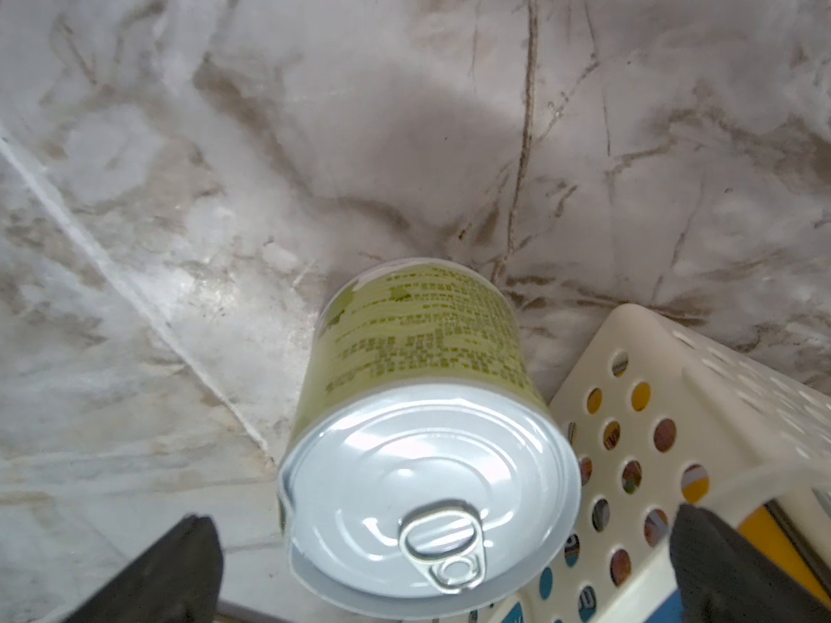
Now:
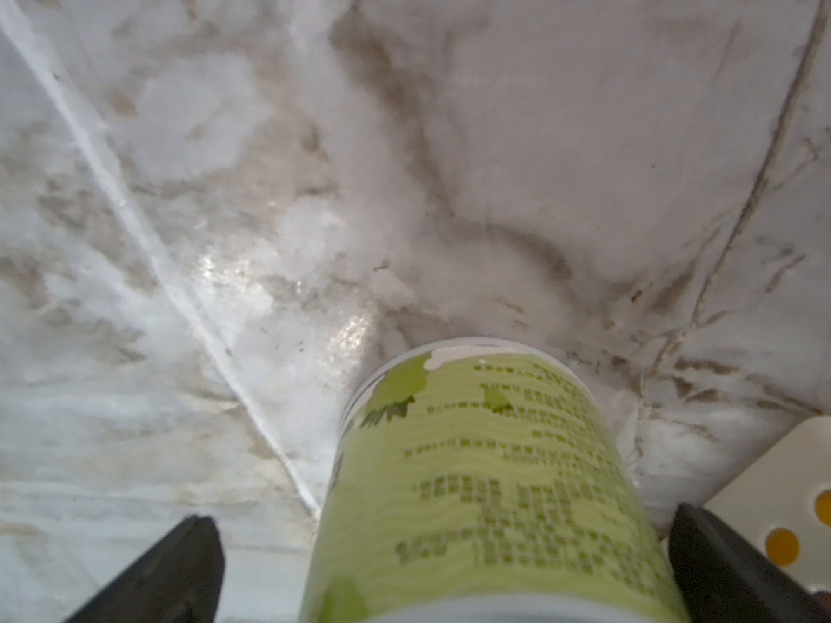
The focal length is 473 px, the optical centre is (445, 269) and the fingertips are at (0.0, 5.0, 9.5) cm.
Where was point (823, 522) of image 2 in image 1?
[614, 375]
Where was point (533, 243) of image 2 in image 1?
[375, 207]
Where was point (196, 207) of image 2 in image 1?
[122, 218]
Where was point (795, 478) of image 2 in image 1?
[604, 352]
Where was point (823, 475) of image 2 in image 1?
[618, 344]
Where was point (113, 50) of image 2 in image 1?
[42, 114]
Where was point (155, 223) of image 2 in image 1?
[95, 234]
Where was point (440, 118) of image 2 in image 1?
[285, 127]
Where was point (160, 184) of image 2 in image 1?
[93, 204]
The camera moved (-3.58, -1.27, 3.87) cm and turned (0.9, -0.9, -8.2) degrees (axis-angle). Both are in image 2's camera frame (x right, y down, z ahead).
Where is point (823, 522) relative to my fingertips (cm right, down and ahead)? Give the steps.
Same point in image 1: (614, 375)
Lens distortion: small
Without the rotation = (614, 375) rotated by (-0.9, 0.9, 8.2) degrees = (606, 407)
Parallax in x = 606 - 823 = -217 px
Pixels from centre = 606 - 445 = 161 px
Depth = (focal length * move right - pixels from centre * move ahead) / parallax = (473 * (-3.58) - 161 * 3.87) / (-217) = (-1693.34 - 623.07) / (-217) = -2316.41 / (-217) = 10.7 cm
Right of the camera ≈ 8.6 cm
Down from the camera ≈ 5.3 cm
Offset = (right, down, depth) - fingertips = (8.6, 5.3, 10.7) - (0.0, 5.0, 9.5) = (8.6, 0.3, 1.2) cm
Would closing now pinch that exact spot? no
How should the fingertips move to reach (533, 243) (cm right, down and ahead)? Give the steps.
Same point in image 1: (375, 207)
Lens distortion: small
Without the rotation = (375, 207) rotated by (-0.9, 0.9, 8.2) degrees = (392, 206)
Parallax in x = 392 - 533 = -141 px
Pixels from centre = 392 - 445 = -53 px
Depth = (focal length * move right - pixels from centre * move ahead) / parallax = (473 * (-3.58) - (-53) * 3.87) / (-141) = (-1693.34 - (-205.11)) / (-141) = -1488.23 / (-141) = 10.6 cm
Right of the camera = (x - centre x) * depth / focal length = (533 - 445) * 10.6 / 473 = 2.0 cm
Down from the camera = (y - centre y) * depth / focal length = (243 - 269) * 10.6 / 473 = -0.6 cm
Offset = (right, down, depth) - fingertips = (2.0, -0.6, 10.6) - (0.0, 5.0, 9.5) = (2.0, -5.6, 1.1) cm
Would closing now pinch that exact spot? no
